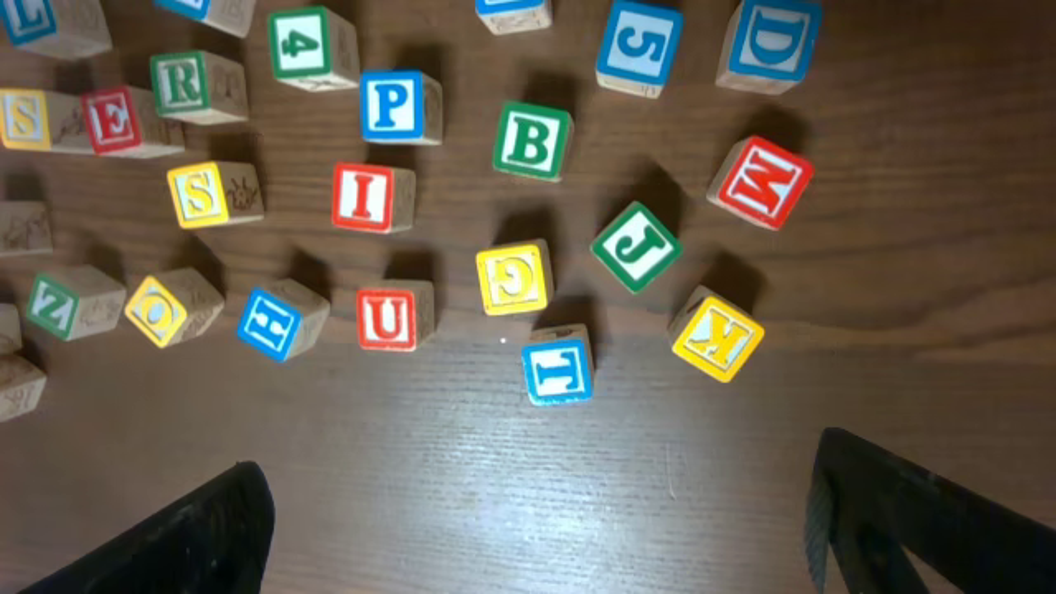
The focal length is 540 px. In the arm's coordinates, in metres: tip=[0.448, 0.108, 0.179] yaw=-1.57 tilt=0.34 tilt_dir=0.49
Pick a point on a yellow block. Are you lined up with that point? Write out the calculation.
Yellow block: pixel (716, 344)
Going straight down, the gripper lands at: (584, 315)
Error right in the picture ≈ 0.061 m
Error up in the picture ≈ -0.006 m
Picture right, in the arm's axes = (cos(yaw), sin(yaw)) = (cos(-1.57), sin(-1.57)) = (0.001, -1.000)
Picture up, in the arm's axes = (-sin(yaw), cos(yaw)) = (1.000, 0.001)
Move = error right × picture right + error up × picture up = 0.061 × (0.001, -1.000) + (-0.006) × (1.000, 0.001) = (-0.006, -0.061) m
Goal = tip + move = (0.448, 0.108) + (-0.006, -0.061) = (0.442, 0.047) m
Length of the move = √((-0.006)² + (-0.061)²) = 0.061 m
Lined up (within 0.02 m)? 0.061 ≥ 0.02, so no
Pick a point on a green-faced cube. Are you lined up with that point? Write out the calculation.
Green-faced cube: pixel (533, 141)
Going straight down, the gripper lands at: (584, 315)
Error right in the picture ≈ -0.022 m
Error up in the picture ≈ 0.083 m
Picture right, in the arm's axes = (cos(yaw), sin(yaw)) = (cos(-1.57), sin(-1.57)) = (0.001, -1.000)
Picture up, in the arm's axes = (-sin(yaw), cos(yaw)) = (1.000, 0.001)
Move = error right × picture right + error up × picture up = -0.022 × (0.001, -1.000) + 0.083 × (1.000, 0.001) = (0.083, 0.022) m
Goal = tip + move = (0.448, 0.108) + (0.083, 0.022) = (0.531, 0.130) m
Length of the move = √(0.083² + 0.022²) = 0.086 m
Lined up (within 0.02 m)? 0.086 ≥ 0.02, so no
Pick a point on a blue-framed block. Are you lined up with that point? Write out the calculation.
Blue-framed block: pixel (617, 38)
Going straight down, the gripper lands at: (584, 315)
Error right in the picture ≈ 0.014 m
Error up in the picture ≈ 0.124 m
Picture right, in the arm's axes = (cos(yaw), sin(yaw)) = (cos(-1.57), sin(-1.57)) = (0.001, -1.000)
Picture up, in the arm's axes = (-sin(yaw), cos(yaw)) = (1.000, 0.001)
Move = error right × picture right + error up × picture up = 0.014 × (0.001, -1.000) + 0.124 × (1.000, 0.001) = (0.124, -0.014) m
Goal = tip + move = (0.448, 0.108) + (0.124, -0.014) = (0.572, 0.094) m
Length of the move = √(0.124² + (-0.014)²) = 0.125 m
Lined up (within 0.02 m)? 0.125 ≥ 0.02, so no
